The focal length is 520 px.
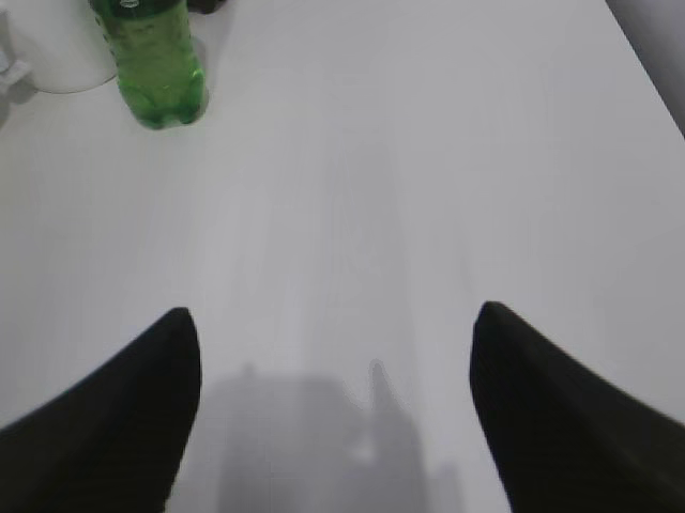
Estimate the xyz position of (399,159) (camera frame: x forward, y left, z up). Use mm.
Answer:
(337, -35, 50)

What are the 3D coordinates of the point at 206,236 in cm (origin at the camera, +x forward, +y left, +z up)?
(29.8, 7.9, 0.0)

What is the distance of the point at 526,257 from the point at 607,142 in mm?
115

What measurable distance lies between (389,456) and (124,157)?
0.771 ft

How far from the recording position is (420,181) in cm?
32.7

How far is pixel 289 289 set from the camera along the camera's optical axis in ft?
0.922

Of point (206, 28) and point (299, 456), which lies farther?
point (206, 28)

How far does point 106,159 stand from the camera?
32.8 cm

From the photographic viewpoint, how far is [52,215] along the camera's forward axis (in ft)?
0.990

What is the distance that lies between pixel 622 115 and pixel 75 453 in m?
0.391

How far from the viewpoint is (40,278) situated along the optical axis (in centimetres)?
27.9

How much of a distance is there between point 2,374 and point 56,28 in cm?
20.0

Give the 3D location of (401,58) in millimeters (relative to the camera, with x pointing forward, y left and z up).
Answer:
(396, -43, 135)

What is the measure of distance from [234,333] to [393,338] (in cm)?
8.0

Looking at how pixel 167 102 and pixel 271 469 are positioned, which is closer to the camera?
pixel 271 469

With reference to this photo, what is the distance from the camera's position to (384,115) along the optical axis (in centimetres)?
35.9

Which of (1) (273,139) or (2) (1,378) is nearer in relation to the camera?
(2) (1,378)

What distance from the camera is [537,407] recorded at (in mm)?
85

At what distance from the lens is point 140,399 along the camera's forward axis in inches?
3.32

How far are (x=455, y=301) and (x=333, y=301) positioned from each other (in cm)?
6.5

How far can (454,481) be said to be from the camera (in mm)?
231
